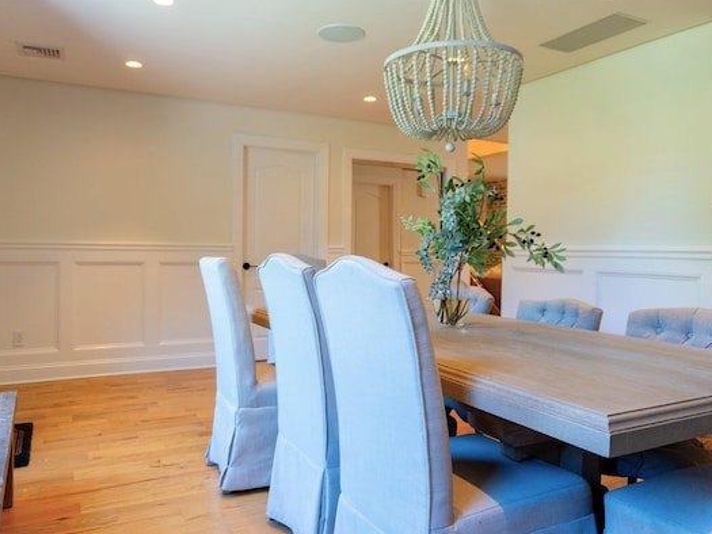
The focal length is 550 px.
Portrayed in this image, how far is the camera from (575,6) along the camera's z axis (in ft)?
9.25

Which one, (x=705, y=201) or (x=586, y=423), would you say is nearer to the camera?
(x=586, y=423)

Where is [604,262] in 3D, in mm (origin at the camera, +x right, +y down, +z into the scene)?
(1649, -32, 3670)

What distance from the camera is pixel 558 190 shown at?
4030 millimetres

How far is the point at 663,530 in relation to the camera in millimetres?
1206

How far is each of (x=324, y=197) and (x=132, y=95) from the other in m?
1.88

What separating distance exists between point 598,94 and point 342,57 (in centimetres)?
173

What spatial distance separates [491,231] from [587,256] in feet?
6.50

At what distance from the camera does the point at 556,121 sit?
402cm

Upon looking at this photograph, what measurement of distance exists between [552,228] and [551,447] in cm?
261

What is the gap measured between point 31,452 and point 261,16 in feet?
8.45

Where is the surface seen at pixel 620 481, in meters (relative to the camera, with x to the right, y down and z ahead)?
(1.19, 0.97, 2.50)

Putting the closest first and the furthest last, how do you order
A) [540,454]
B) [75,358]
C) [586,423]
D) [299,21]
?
[586,423] → [540,454] → [299,21] → [75,358]

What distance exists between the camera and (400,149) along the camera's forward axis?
570 centimetres

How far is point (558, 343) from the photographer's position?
1896 mm

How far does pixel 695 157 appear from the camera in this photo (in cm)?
316

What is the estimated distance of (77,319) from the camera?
4.41 m

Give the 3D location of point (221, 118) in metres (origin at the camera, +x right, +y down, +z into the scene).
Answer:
(-1.19, -1.32, 4.86)

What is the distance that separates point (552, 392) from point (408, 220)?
1156mm

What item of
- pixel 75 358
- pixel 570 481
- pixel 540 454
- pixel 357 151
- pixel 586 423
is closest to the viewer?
pixel 586 423

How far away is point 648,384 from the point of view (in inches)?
51.3

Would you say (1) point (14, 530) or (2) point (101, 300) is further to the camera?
(2) point (101, 300)

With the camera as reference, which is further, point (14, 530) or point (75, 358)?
point (75, 358)
